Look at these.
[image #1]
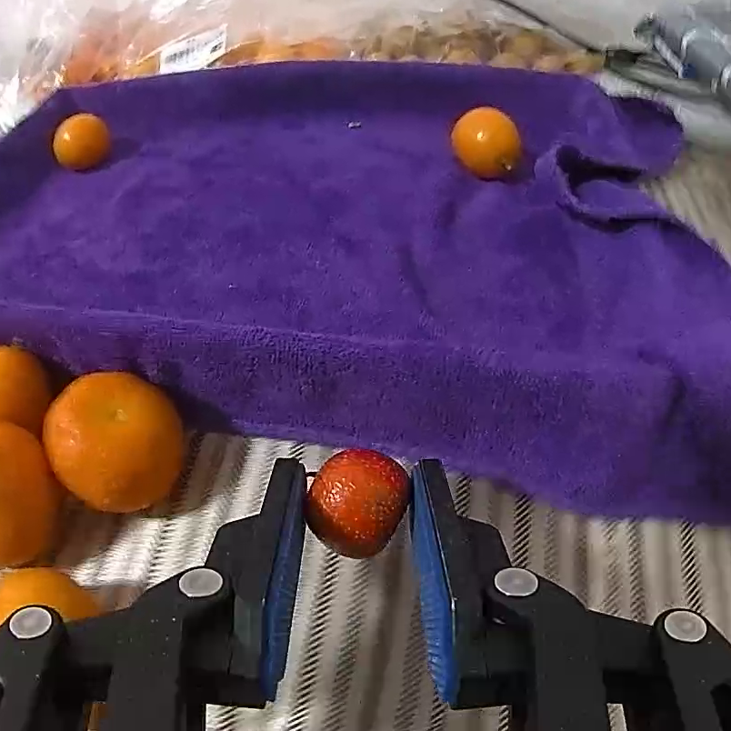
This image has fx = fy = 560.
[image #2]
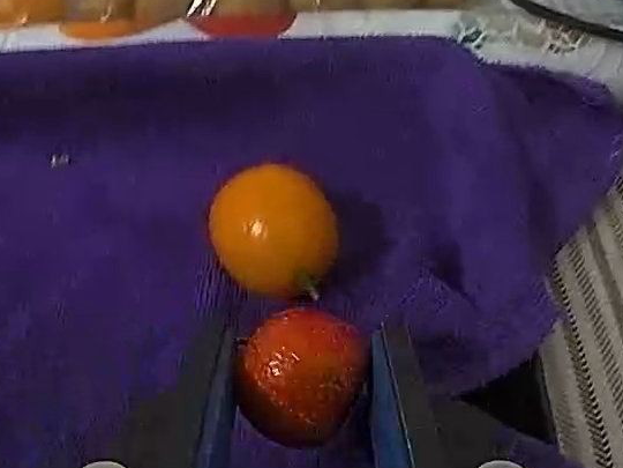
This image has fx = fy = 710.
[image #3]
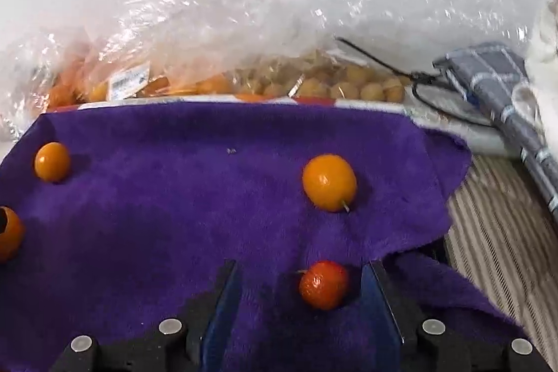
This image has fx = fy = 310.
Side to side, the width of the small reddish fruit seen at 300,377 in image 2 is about 20 mm.
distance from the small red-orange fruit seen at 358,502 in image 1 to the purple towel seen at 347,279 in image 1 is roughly 108 mm
